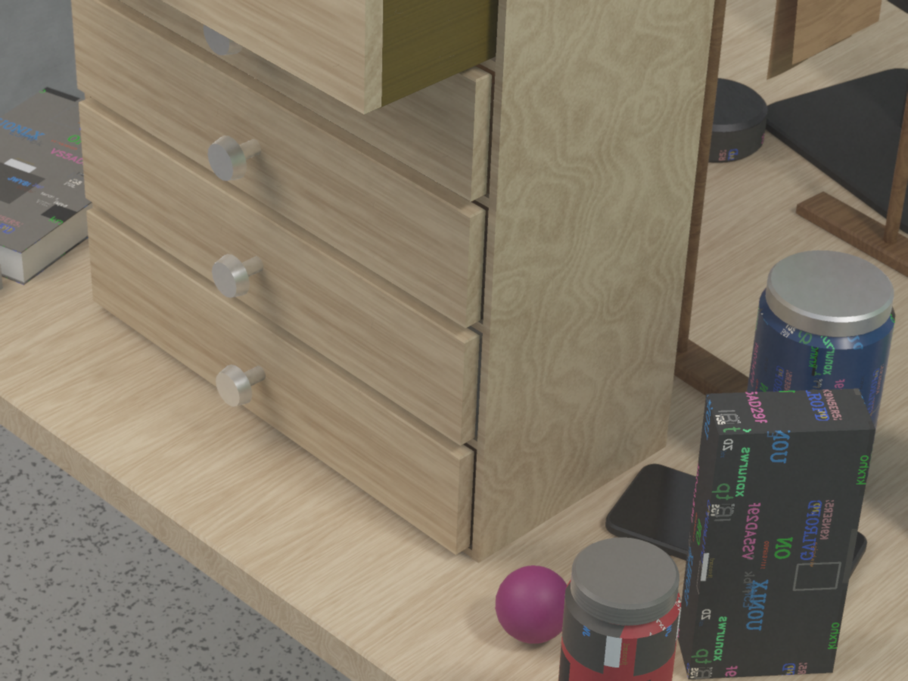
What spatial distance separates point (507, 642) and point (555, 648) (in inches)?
1.13

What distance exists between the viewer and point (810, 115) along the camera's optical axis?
6.128 ft

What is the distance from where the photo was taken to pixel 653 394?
58.23 inches

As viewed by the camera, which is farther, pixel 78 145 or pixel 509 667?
pixel 78 145

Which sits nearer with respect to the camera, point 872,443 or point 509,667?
point 872,443

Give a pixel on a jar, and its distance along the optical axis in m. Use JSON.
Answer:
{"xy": [620, 614], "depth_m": 1.179}

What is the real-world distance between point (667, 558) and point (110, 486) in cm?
43.8

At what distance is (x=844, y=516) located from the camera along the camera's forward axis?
4.191 feet

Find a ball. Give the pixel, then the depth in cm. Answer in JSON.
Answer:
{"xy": [531, 604], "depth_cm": 133.3}

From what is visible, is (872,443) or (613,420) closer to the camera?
(872,443)

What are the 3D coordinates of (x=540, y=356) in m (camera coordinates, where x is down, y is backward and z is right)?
(0.010, -1.366, 0.052)

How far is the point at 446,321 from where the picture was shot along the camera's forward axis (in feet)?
4.382

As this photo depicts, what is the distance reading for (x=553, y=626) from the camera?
4.392 ft

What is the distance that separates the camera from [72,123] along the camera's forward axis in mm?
1783

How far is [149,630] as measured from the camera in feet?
7.368

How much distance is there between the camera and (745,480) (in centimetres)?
125.5

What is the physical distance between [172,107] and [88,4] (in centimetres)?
9.3

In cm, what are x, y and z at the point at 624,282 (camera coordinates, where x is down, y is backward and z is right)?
(-3.5, -139.5, 10.4)

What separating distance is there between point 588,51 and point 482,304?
0.160 metres
